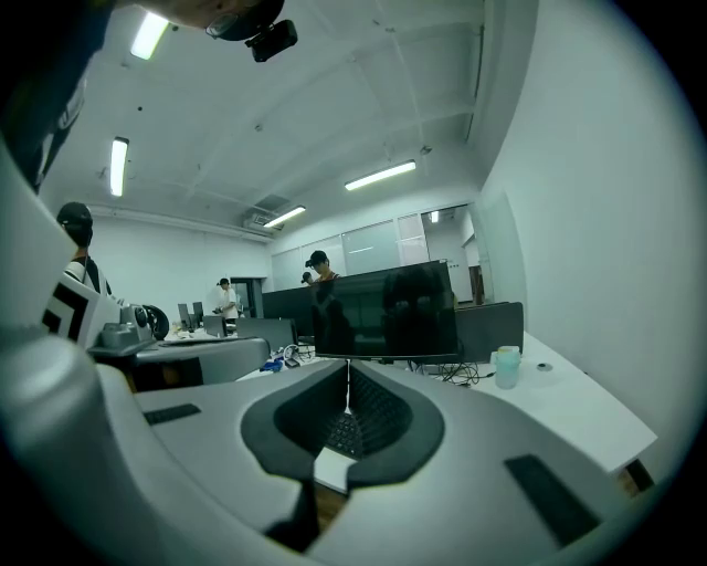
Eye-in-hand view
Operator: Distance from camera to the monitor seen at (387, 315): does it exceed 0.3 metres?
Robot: Yes
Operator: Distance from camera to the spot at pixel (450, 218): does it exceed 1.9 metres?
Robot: Yes
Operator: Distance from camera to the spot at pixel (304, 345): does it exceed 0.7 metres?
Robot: Yes
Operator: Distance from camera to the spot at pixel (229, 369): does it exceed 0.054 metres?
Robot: Yes
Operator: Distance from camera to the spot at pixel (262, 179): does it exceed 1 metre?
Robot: Yes
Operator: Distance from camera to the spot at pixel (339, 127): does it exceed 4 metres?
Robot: No
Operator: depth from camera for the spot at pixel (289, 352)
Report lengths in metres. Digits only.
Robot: 1.00
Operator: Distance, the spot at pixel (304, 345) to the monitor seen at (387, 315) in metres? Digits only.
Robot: 0.80
